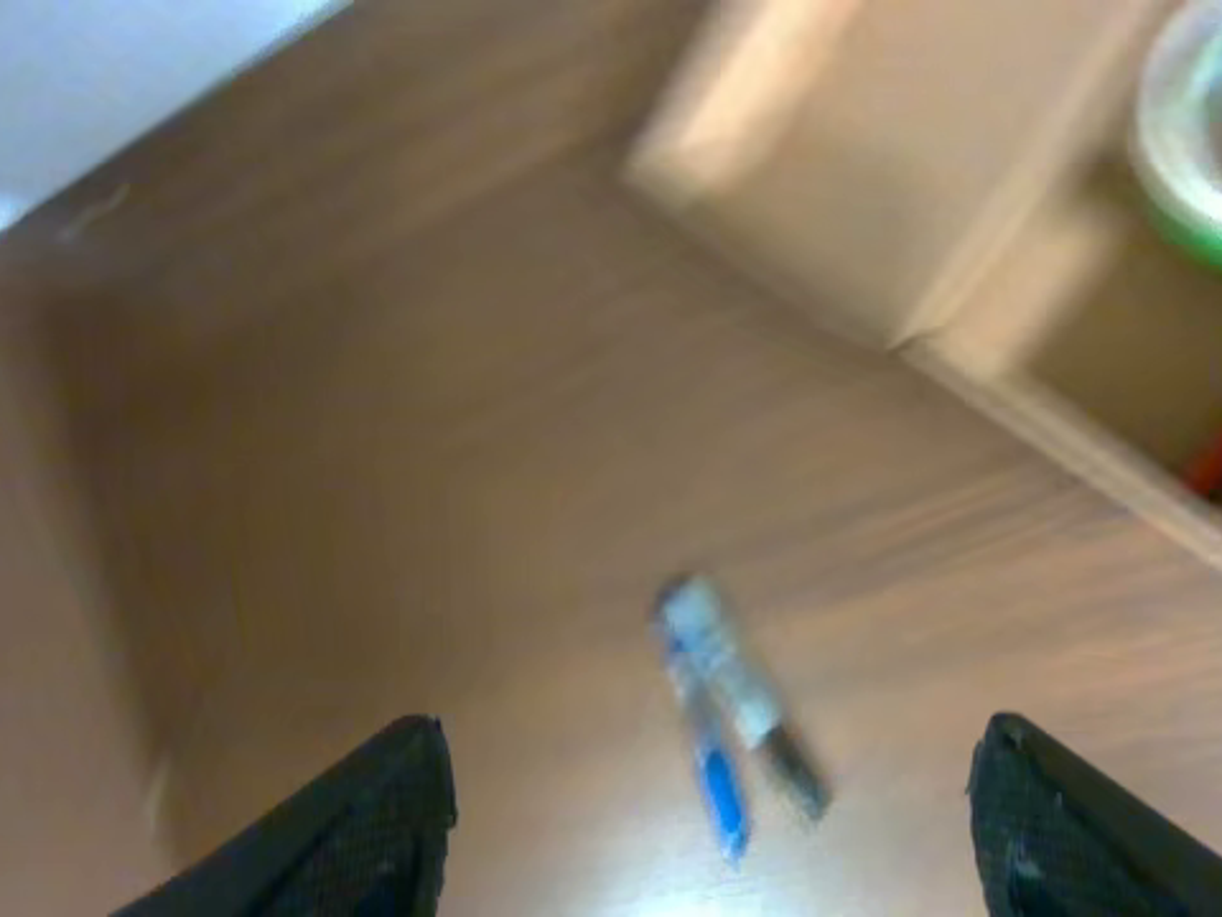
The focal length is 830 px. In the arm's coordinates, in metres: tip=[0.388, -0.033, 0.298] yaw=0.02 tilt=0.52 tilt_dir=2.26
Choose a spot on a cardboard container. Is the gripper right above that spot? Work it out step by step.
Cardboard container: pixel (882, 143)
Going straight down, the gripper lands at: (944, 500)
Gap right in the image ≈ -0.031 m
Gap up in the image ≈ 0.165 m
Image right, in the arm's axes = (cos(yaw), sin(yaw)) = (cos(0.02), sin(0.02)) = (1.000, 0.020)
Image up, in the arm's axes = (-sin(yaw), cos(yaw)) = (-0.020, 1.000)
Move = gap right × image right + gap up × image up = -0.031 × (1.000, 0.020) + 0.165 × (-0.020, 1.000) = (-0.034, 0.164) m
Target = tip + move = (0.388, -0.033) + (-0.034, 0.164) = (0.354, 0.131) m
Distance to move = √((-0.034)² + 0.164²) = 0.167 m
Lined up (within 0.02 m)? 0.167 ≥ 0.02, so no
